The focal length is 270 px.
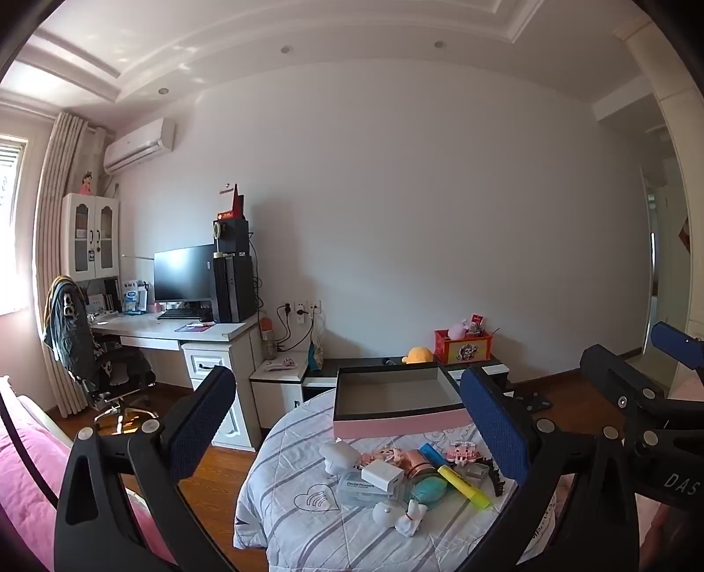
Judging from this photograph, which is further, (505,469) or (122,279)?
(122,279)

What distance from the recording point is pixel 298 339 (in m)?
1.716

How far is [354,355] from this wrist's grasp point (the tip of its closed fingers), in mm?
1651

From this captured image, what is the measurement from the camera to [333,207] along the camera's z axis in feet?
5.422

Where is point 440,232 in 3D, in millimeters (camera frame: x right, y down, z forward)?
(607, -363, 1632)

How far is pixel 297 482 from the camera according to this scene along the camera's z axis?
353 mm

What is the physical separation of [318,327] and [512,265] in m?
1.396

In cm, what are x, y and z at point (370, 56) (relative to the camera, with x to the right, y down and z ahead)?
(19.4, -179.0, 150.7)

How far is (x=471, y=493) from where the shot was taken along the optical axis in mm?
273

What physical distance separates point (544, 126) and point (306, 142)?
6.416 feet

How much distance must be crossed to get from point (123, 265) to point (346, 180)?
203.2 centimetres

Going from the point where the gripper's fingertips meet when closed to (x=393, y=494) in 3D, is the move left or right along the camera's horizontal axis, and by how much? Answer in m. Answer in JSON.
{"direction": "right", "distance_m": 0.066}

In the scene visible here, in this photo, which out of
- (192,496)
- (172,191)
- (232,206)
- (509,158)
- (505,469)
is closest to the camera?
(505,469)

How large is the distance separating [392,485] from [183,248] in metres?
1.794

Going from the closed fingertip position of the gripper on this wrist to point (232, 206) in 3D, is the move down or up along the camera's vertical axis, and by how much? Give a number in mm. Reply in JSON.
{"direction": "up", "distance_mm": 514}

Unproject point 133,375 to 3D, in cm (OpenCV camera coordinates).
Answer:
(-140.7, 57.3, 132.7)

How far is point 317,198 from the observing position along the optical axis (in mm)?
1652

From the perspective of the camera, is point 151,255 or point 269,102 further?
point 151,255

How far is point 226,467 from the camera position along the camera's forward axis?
112.0cm

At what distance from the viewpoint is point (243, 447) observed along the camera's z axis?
4.194ft

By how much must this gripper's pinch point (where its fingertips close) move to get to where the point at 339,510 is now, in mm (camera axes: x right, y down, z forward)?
(-9, 282, 162)

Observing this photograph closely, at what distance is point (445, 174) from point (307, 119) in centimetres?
102.1

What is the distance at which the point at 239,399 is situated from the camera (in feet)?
4.079

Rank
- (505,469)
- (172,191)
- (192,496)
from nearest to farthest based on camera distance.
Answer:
(505,469) < (192,496) < (172,191)

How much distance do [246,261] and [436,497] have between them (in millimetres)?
1512

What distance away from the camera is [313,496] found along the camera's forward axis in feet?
1.059

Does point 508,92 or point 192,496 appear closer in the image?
point 192,496
